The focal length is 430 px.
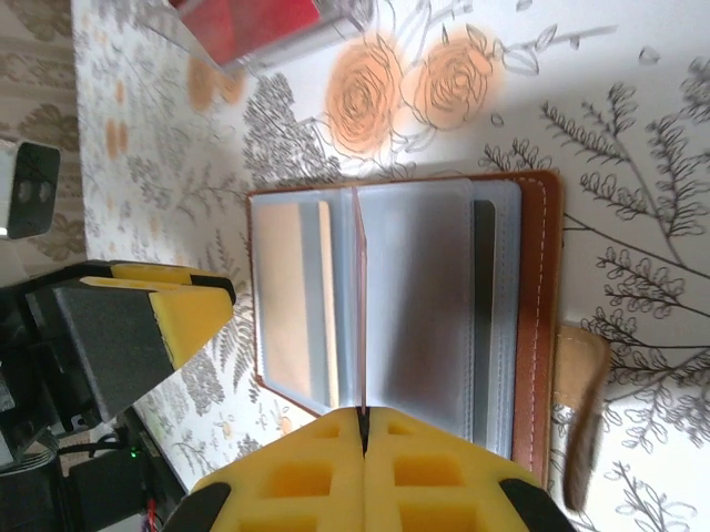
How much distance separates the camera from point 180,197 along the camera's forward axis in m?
0.305

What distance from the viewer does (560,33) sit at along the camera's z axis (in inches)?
4.25

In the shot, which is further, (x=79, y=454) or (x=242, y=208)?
(x=79, y=454)

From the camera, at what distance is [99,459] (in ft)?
1.297

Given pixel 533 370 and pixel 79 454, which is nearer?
pixel 533 370

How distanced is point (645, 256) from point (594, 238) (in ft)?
0.039

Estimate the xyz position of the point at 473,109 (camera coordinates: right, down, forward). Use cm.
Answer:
(3.4, -4.7, 12.8)

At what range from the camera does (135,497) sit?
393 mm

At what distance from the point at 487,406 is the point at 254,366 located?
15.6 centimetres

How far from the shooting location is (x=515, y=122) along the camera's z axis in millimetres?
119

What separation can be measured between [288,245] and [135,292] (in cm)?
6.5

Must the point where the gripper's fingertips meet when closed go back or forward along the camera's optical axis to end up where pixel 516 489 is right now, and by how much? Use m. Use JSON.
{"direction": "back", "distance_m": 0.034}

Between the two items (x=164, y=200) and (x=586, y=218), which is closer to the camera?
(x=586, y=218)

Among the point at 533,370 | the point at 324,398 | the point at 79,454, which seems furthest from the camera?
the point at 79,454

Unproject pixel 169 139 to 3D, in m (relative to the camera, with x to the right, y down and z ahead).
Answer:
(-0.136, -0.091, 0.309)

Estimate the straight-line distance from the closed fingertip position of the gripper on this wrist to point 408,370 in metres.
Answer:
0.054

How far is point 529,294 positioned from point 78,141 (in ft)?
2.141

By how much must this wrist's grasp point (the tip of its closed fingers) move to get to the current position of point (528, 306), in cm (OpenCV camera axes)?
(4.4, -2.5, 2.2)

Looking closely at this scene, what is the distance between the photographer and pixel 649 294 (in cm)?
10.0

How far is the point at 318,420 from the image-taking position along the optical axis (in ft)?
0.273

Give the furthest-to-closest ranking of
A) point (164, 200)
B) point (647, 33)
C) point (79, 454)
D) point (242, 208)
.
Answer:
1. point (79, 454)
2. point (164, 200)
3. point (242, 208)
4. point (647, 33)

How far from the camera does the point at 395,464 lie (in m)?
0.068

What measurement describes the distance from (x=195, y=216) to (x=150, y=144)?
0.323 feet

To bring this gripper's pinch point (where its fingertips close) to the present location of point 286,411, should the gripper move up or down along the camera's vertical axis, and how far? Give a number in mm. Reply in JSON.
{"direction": "down", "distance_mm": 41}

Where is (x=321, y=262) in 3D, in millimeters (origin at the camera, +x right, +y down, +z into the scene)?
(-15, -1, 172)

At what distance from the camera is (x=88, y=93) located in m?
0.472

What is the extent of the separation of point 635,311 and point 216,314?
0.164 metres
